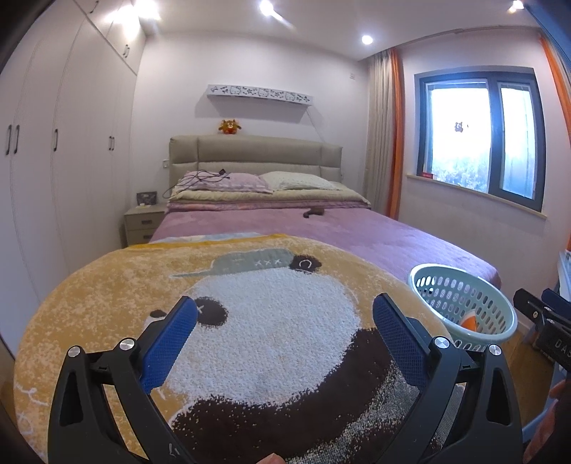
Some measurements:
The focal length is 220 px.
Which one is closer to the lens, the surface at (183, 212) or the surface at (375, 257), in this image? the surface at (375, 257)
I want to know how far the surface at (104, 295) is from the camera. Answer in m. around 0.22 metres
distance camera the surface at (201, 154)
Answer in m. around 1.91 metres
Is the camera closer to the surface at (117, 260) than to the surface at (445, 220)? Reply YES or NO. YES
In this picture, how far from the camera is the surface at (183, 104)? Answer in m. around 1.82 metres
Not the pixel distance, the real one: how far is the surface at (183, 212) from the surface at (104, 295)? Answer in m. around 1.29 metres
